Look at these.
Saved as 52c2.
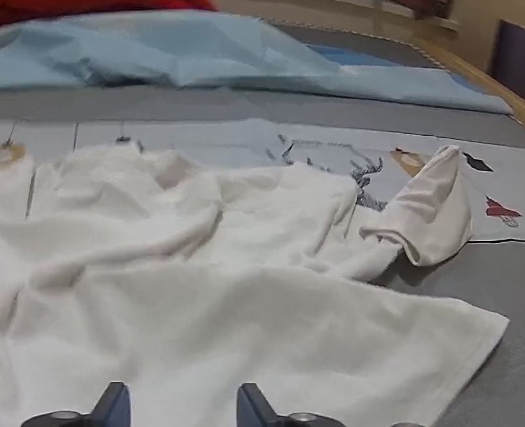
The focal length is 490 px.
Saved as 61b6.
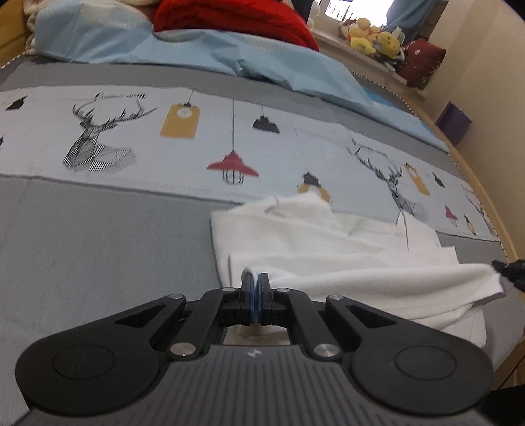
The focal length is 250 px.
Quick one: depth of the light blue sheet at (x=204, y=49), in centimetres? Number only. 59.7
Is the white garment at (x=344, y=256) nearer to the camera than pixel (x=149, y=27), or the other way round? white garment at (x=344, y=256)
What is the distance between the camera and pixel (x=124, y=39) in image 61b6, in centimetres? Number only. 50.1
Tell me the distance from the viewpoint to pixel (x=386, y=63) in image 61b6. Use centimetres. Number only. 114.5
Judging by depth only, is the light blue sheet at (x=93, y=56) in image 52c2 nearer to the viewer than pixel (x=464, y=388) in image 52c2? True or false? False
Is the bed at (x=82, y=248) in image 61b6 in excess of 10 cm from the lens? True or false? True
